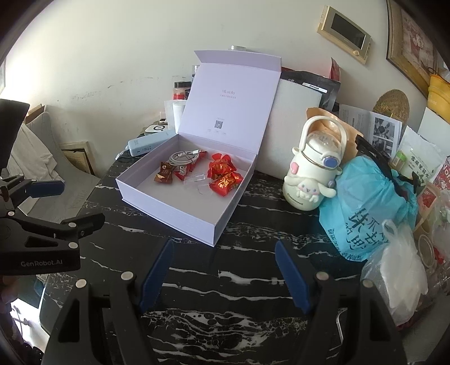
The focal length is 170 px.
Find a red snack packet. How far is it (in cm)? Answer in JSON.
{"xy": [228, 181], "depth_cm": 35.7}
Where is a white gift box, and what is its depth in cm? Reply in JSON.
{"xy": [227, 110], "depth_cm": 38.8}
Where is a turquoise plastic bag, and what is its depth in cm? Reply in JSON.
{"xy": [366, 199], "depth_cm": 20.2}
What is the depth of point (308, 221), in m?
0.333
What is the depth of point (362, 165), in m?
0.230
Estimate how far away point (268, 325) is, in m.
0.189
